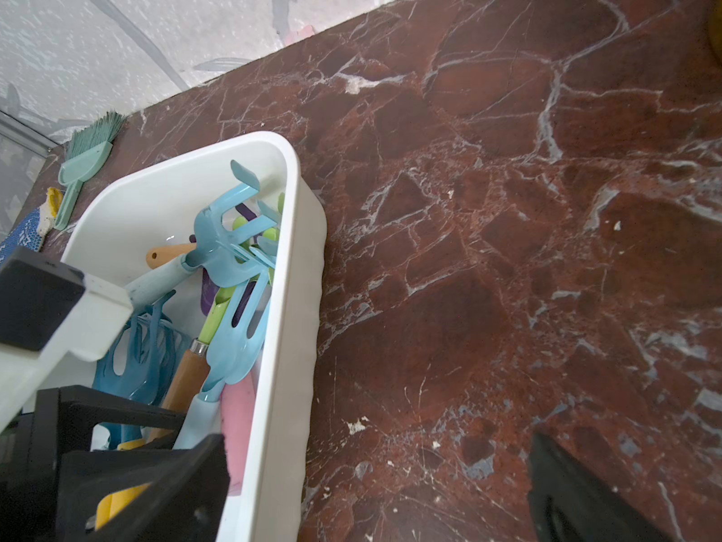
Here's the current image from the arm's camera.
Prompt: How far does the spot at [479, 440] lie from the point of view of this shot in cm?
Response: Roughly 16.6 centimetres

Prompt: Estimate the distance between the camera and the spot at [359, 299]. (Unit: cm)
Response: Roughly 22.7 centimetres

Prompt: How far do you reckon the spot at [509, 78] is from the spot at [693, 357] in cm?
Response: Roughly 20.9 centimetres

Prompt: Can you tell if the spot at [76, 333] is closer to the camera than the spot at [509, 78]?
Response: Yes

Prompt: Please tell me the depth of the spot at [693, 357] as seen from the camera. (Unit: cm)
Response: Roughly 14.0 centimetres

